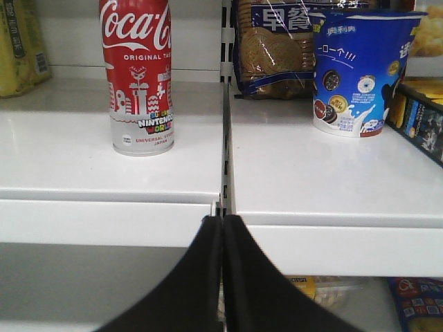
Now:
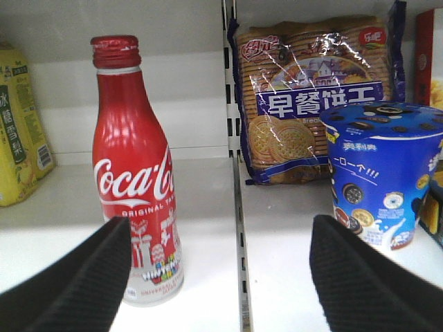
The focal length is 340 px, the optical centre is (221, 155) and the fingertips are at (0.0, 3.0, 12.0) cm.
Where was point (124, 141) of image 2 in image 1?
out of view
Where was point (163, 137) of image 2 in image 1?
out of view
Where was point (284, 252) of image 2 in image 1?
[266, 135]
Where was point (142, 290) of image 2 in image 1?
[137, 138]
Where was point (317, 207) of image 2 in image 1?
[298, 113]
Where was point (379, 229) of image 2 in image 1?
[351, 114]
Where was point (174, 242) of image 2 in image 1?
[168, 101]
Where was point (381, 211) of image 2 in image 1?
[355, 96]
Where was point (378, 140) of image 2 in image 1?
[357, 20]
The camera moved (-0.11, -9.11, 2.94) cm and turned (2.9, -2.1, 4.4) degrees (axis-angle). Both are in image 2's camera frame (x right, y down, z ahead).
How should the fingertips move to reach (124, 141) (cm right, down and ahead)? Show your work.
In image 1: out of view, so can't triangulate
Estimated depth ≈ 21.1 cm
Right of the camera = (x − centre x) × depth ÷ focal length = (124 − 221) × 21.1 ÷ 340 = -6.0 cm
Down from the camera = (y − centre y) × depth ÷ focal length = (141 − 155) × 21.1 ÷ 340 = -0.9 cm
Offset = (right, down, depth) − fingertips = (-6.0, -0.9, 21.1) − (0.0, 3.0, 12.0) = (-6.0, -3.9, 9.1) cm
Would the fingertips close on that exact spot? no
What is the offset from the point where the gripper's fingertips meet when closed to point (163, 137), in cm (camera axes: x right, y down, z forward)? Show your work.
In image 1: out of view, so can't triangulate
Estimated depth ≈ 22.9 cm
Right of the camera = (x − centre x) × depth ÷ focal length = (163 − 221) × 22.9 ÷ 340 = -3.9 cm
Down from the camera = (y − centre y) × depth ÷ focal length = (137 − 155) × 22.9 ÷ 340 = -1.2 cm
Offset = (right, down, depth) − fingertips = (-3.9, -1.2, 22.9) − (0.0, 3.0, 12.0) = (-3.9, -4.2, 10.9) cm
Would the fingertips close on that exact spot? no
